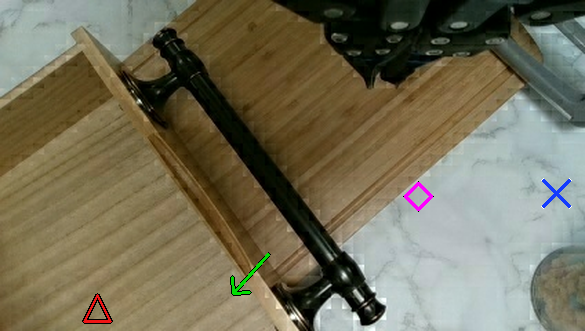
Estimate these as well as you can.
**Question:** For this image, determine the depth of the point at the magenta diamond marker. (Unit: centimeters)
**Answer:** 43.1 cm

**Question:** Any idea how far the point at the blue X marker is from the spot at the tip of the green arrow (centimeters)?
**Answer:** 33.3 cm

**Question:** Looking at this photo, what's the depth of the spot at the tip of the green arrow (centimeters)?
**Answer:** 40.9 cm

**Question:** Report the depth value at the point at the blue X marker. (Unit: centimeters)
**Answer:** 42.6 cm

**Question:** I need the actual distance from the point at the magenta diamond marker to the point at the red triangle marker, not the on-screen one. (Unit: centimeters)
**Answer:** 33.3 cm

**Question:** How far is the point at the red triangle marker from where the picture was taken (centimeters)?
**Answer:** 41.0 cm

